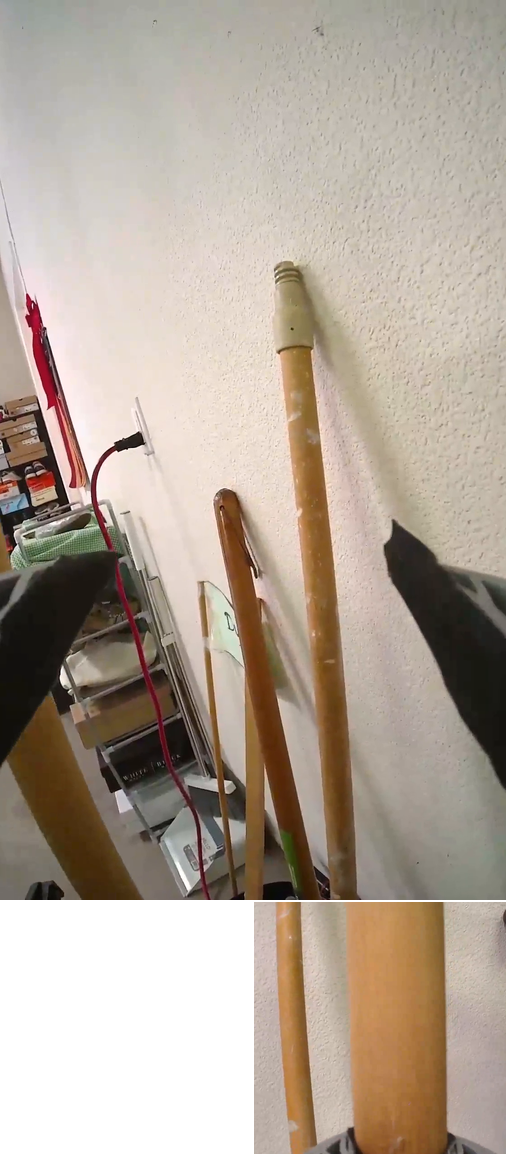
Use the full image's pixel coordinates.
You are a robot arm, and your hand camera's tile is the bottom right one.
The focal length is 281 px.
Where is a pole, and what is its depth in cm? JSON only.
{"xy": [392, 968], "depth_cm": 9.1}
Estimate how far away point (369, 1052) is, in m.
0.097
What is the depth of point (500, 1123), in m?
0.443
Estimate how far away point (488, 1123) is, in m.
0.436
